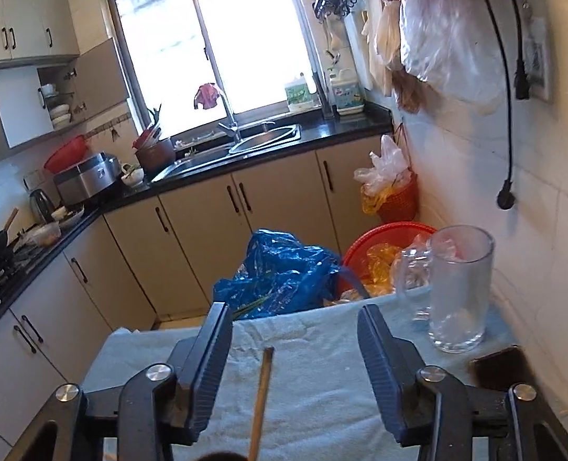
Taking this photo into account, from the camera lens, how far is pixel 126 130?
1.789 meters

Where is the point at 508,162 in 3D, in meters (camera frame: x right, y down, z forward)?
(0.381, -0.115, 0.441)

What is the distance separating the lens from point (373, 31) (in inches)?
32.58

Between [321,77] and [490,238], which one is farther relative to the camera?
[321,77]

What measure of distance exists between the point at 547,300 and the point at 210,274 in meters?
1.447

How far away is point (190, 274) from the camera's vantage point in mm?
1603

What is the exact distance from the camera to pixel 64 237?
1159 mm

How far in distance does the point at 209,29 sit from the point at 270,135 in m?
0.817

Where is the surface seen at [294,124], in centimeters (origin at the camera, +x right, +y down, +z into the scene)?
(5.7, -57.7, 168.6)

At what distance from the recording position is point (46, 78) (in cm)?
143.7

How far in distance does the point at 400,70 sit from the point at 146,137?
53.58 inches

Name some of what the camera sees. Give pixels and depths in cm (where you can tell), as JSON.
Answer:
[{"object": "glass mug", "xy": [457, 290]}, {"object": "blue plastic bag", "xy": [277, 274]}, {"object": "dark phone", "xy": [501, 366], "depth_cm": 30.3}]

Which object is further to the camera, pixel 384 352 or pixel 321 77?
pixel 321 77

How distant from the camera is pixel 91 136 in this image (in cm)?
179.1

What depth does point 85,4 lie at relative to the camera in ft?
4.570

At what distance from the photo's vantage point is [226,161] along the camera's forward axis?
1383mm

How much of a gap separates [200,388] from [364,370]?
1.201 feet

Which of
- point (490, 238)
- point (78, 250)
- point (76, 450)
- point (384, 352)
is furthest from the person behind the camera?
point (78, 250)
